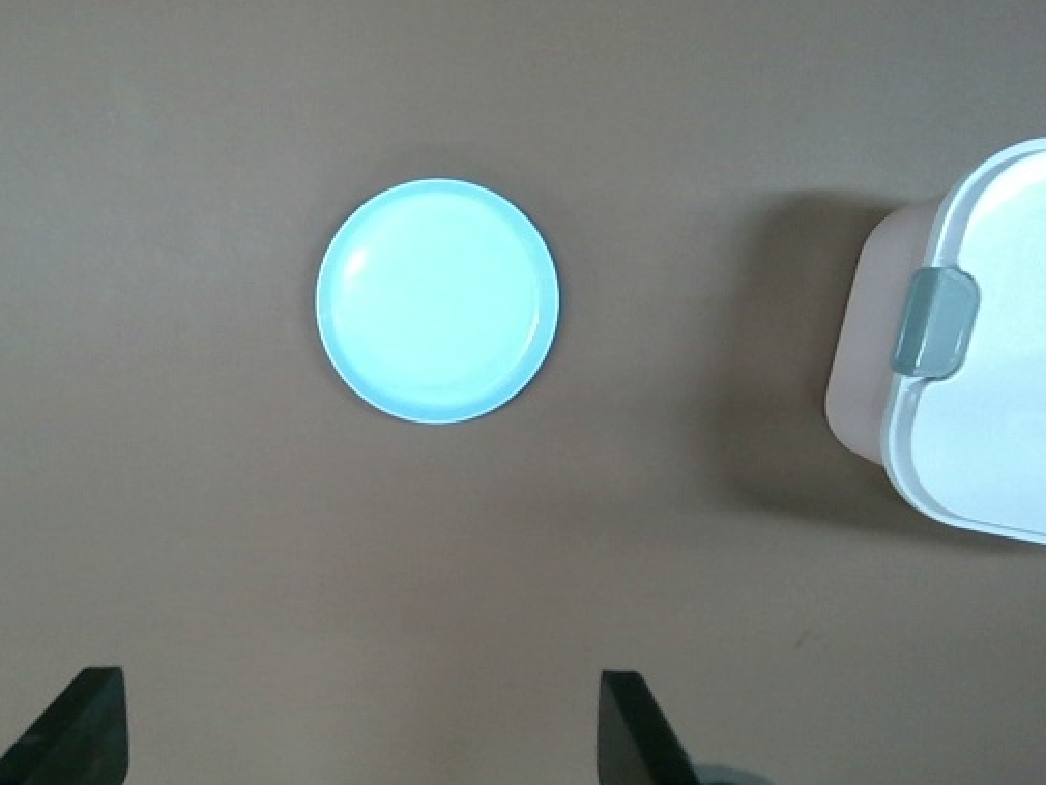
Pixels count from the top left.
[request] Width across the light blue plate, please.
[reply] 0.19 meters
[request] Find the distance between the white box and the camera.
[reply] 0.49 meters
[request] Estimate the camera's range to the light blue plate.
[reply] 0.63 meters
